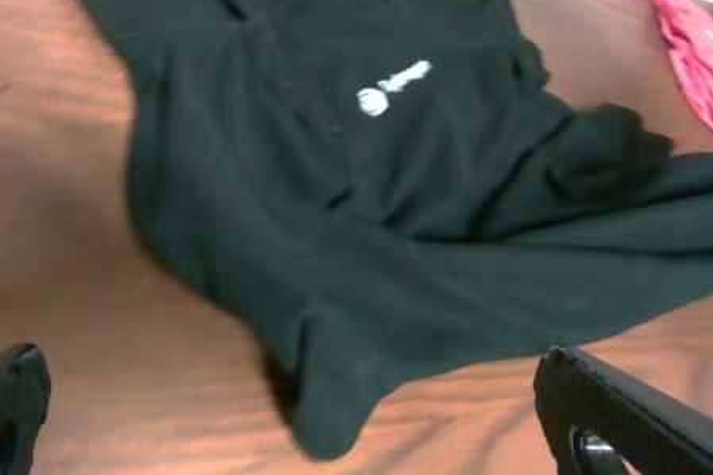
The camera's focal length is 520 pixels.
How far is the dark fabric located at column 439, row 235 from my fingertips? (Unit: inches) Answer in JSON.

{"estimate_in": 11.2}

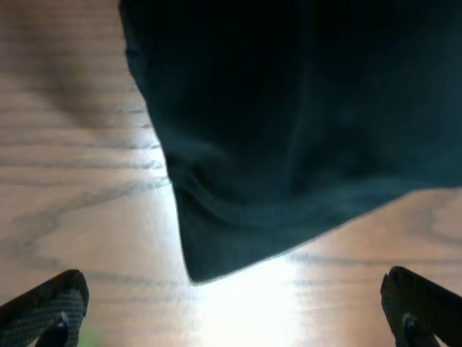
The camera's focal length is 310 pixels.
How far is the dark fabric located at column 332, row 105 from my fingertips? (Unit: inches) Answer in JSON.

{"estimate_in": 3.2}

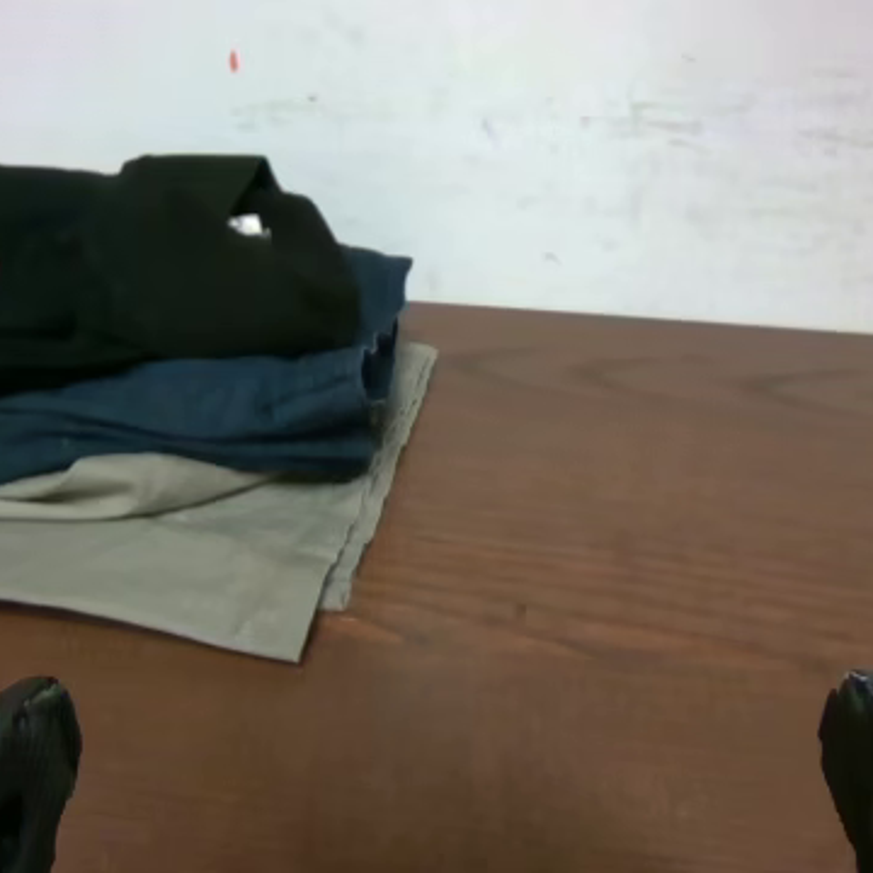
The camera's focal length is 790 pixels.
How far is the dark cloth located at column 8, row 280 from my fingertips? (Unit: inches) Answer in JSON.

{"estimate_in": 13.2}

